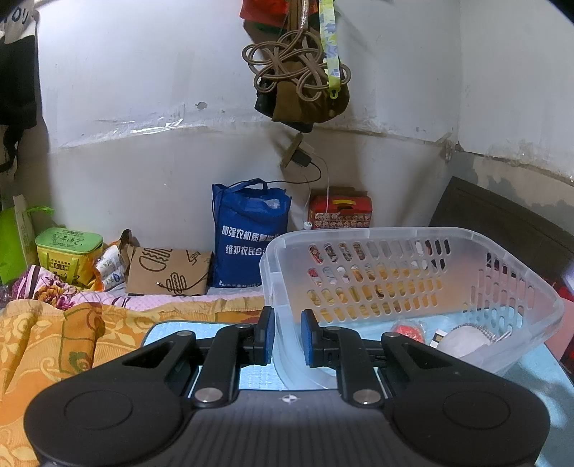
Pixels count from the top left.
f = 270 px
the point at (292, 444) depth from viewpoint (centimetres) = 4
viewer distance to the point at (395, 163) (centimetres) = 101
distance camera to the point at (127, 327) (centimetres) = 61
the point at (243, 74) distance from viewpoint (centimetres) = 72
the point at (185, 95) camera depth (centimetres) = 70
